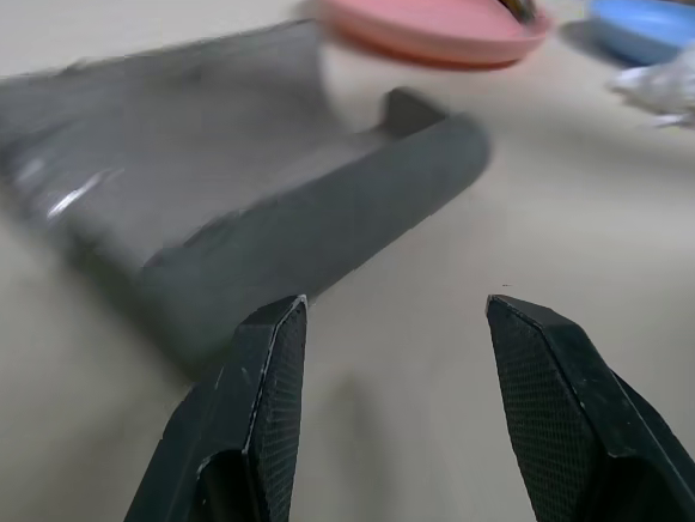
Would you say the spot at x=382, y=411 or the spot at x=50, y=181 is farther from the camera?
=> the spot at x=50, y=181
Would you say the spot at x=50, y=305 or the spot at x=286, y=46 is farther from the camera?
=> the spot at x=286, y=46
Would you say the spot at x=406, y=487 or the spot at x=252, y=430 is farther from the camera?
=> the spot at x=406, y=487
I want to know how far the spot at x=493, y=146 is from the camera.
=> 24.0cm
